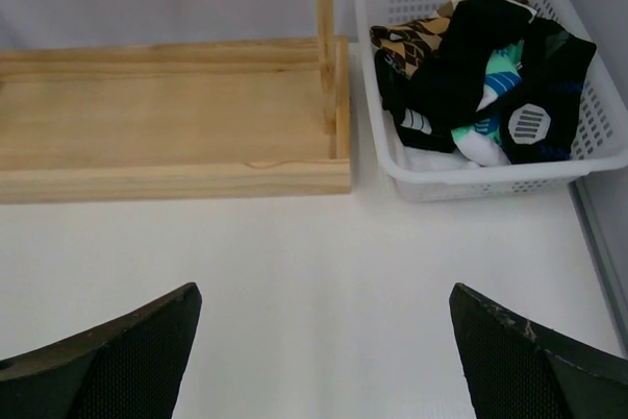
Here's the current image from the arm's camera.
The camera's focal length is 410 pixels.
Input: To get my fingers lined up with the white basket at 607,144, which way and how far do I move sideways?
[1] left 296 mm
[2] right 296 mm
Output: 2
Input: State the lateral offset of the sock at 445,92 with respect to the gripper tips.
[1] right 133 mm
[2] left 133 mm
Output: 1
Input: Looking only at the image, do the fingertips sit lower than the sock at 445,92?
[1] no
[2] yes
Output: 2
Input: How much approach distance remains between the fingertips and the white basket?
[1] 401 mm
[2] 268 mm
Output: 2
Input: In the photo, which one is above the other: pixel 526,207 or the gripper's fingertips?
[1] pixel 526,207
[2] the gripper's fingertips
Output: 1
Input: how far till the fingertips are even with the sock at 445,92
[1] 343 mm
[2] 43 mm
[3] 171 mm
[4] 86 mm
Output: 1
